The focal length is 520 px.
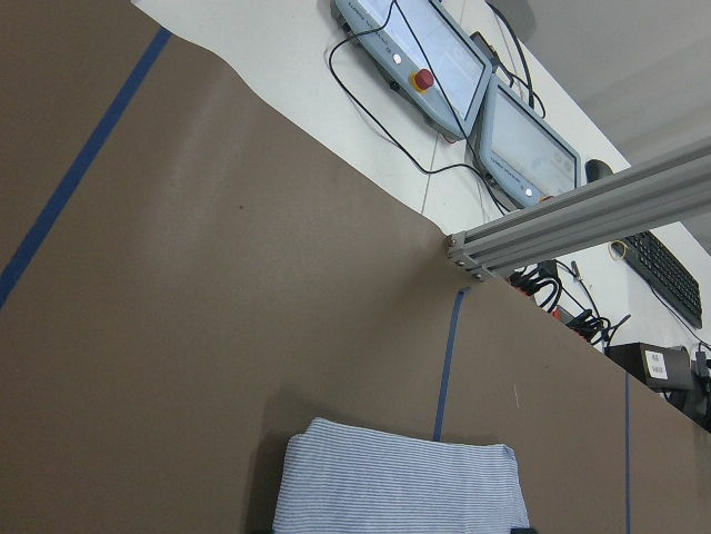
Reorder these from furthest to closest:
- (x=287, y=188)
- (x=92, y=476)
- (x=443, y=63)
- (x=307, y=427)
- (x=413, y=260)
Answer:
(x=443, y=63)
(x=413, y=260)
(x=287, y=188)
(x=307, y=427)
(x=92, y=476)

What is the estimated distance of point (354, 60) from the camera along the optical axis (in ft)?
2.504

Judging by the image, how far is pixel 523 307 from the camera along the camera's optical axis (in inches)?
27.10

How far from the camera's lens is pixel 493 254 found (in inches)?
22.81

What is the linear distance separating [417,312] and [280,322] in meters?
0.171

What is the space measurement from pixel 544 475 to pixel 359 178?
1.381ft

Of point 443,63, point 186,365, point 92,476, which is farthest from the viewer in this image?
point 443,63

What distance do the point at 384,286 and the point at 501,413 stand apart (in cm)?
21.7

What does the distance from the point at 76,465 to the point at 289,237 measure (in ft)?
0.800

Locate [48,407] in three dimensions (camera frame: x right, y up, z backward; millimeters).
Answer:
(-193, -87, -324)

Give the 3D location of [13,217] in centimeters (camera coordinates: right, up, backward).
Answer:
(-22.5, 3.4, -33.8)

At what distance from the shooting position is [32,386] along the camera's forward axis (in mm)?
322

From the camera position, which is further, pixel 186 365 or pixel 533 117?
pixel 533 117

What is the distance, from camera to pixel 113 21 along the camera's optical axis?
419mm

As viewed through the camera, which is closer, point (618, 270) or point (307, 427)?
point (307, 427)

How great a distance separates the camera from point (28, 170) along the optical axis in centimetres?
35.1

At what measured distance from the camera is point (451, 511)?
51.1 centimetres

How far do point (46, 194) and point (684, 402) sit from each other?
3.867 ft

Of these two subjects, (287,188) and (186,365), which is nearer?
(186,365)

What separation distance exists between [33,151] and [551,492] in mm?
639

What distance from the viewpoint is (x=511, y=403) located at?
0.620 metres

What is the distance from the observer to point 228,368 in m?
0.406

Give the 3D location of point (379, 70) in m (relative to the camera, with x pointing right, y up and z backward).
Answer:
(0.036, 0.305, -0.791)
